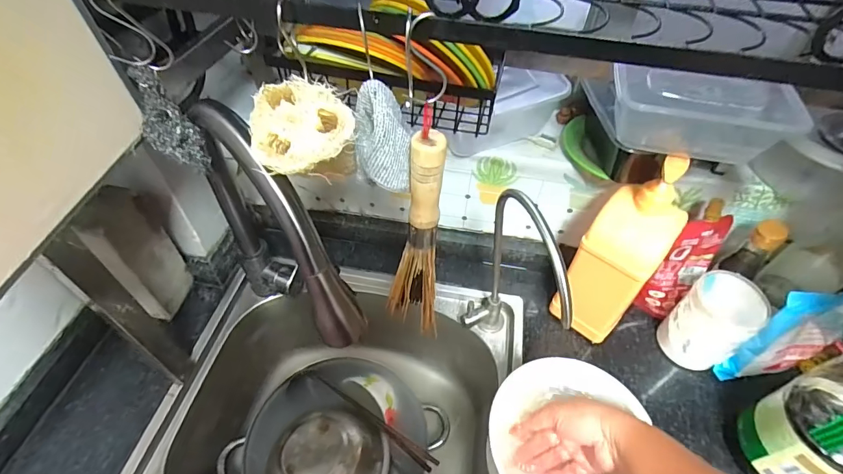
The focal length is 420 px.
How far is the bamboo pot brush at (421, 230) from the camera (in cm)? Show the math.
Opposite edges: (435, 129), (422, 331)
Physical size across the view ≈ 20.1 cm
Size in the image = √((435 - 422)² + (331 - 129)²) = 202 px
Distance from the camera = focal length · physical size / size in the image = 420 · 20.1 / 202 = 41.8 cm
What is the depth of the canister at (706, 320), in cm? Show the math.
Opposite edges: (672, 361), (752, 281)
Physical size across the view ≈ 15.4 cm
Size in the image = √((752 - 672)² + (361 - 281)²) = 113 px
Distance from the camera = focal length · physical size / size in the image = 420 · 15.4 / 113 = 57.2 cm
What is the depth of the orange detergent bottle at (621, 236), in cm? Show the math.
Opposite edges: (689, 163), (571, 327)
Physical size across the view ≈ 25.9 cm
Size in the image = √((689 - 571)² + (327 - 163)²) = 202 px
Distance from the camera = focal length · physical size / size in the image = 420 · 25.9 / 202 = 53.9 cm
